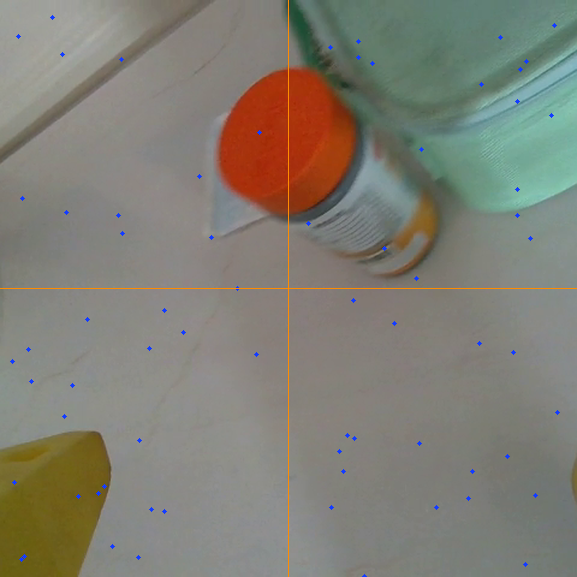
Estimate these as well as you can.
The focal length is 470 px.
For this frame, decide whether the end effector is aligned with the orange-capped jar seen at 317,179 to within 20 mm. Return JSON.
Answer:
{"estimate": false}
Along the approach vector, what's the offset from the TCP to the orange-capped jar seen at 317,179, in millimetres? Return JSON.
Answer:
{"estimate_mm": 93}
